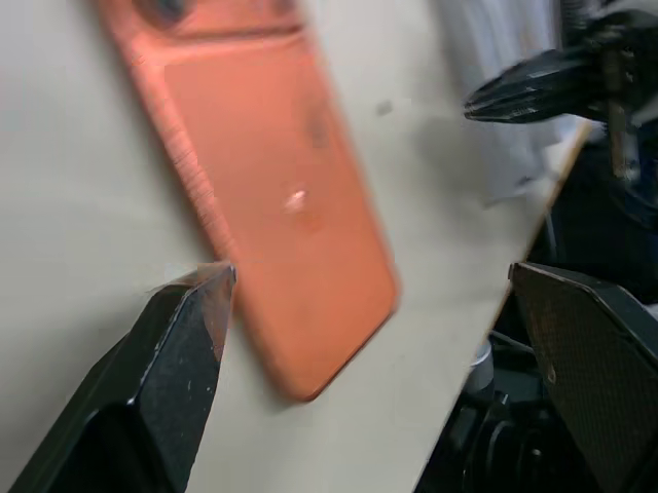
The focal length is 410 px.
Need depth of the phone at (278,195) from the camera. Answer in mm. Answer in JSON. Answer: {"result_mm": 128}
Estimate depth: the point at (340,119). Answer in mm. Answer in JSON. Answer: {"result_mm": 152}
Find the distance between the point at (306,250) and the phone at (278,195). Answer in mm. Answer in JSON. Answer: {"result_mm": 21}
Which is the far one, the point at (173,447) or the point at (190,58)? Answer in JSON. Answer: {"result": "point at (190,58)"}
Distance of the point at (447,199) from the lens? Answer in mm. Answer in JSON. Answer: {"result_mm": 216}
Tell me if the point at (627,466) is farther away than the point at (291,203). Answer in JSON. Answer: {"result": false}
